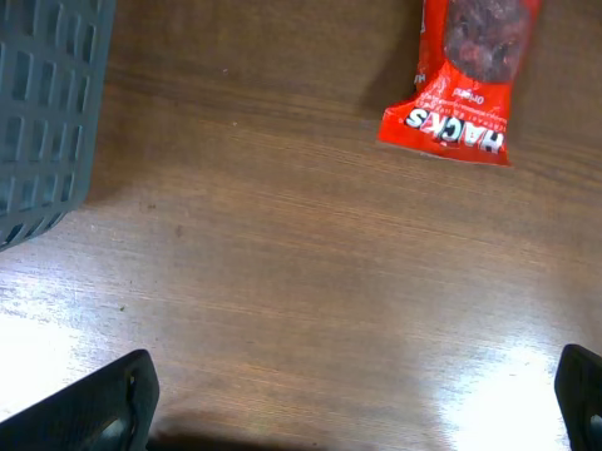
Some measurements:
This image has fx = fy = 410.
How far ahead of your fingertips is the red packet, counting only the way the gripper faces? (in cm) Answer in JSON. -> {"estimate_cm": 27.5}
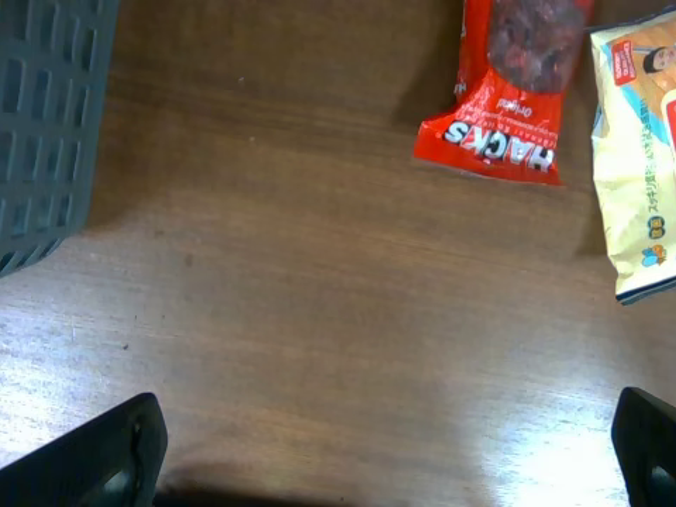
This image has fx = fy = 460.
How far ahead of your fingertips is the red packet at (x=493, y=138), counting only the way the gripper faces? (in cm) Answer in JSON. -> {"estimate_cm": 27.5}
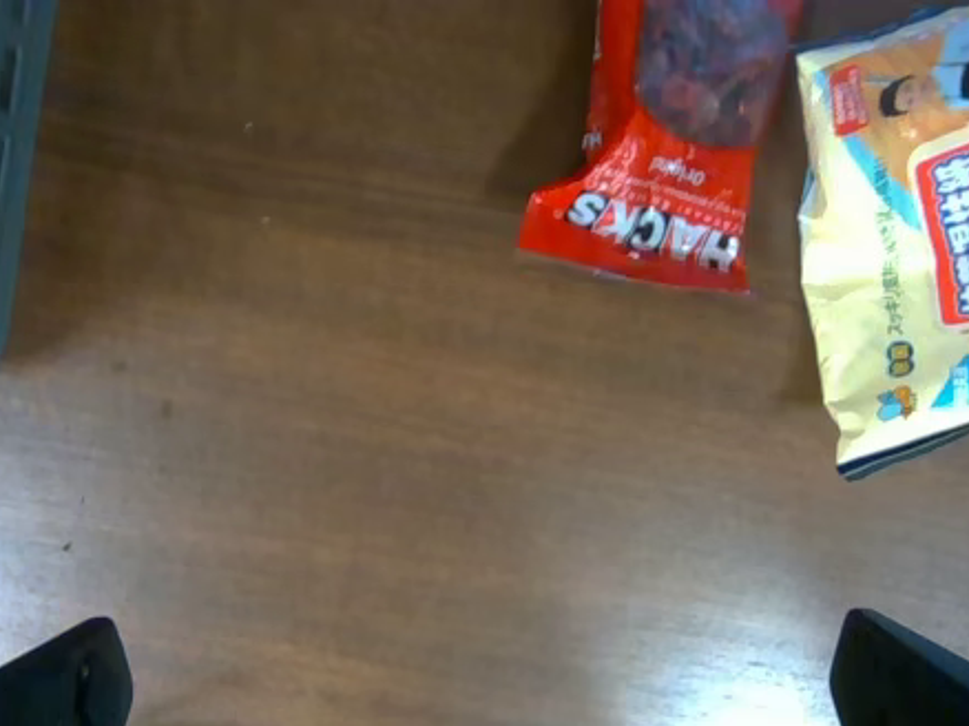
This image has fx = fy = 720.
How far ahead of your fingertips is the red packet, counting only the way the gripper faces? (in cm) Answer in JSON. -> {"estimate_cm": 27.5}
